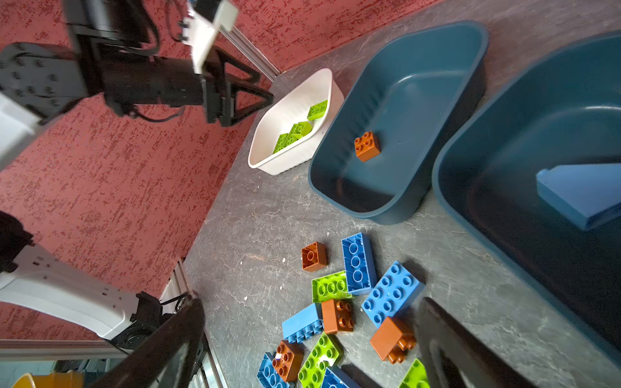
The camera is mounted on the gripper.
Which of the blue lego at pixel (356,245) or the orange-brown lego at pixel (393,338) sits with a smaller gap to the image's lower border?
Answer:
the orange-brown lego
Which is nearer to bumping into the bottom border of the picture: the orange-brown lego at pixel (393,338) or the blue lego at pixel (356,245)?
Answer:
the orange-brown lego
